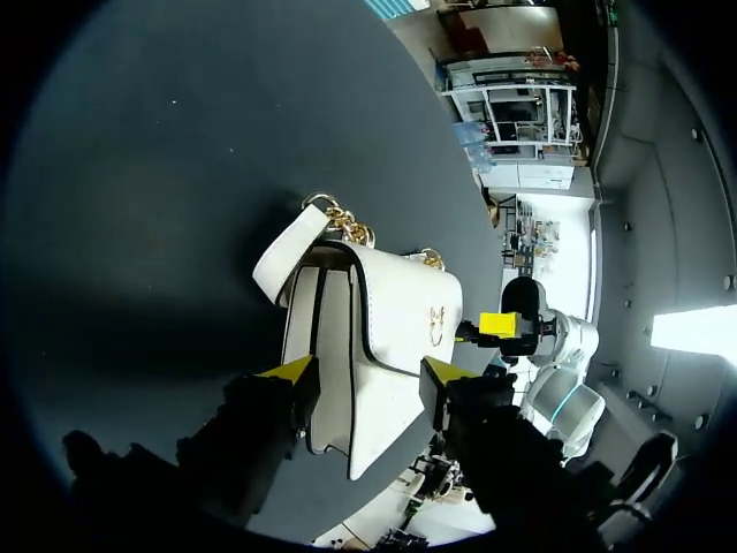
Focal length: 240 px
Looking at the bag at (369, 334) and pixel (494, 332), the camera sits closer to the bag at (369, 334).
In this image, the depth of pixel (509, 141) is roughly 295 centimeters.
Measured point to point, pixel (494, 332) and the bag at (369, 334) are 18 centimeters apart.
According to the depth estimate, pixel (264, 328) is 13 centimeters from the camera.
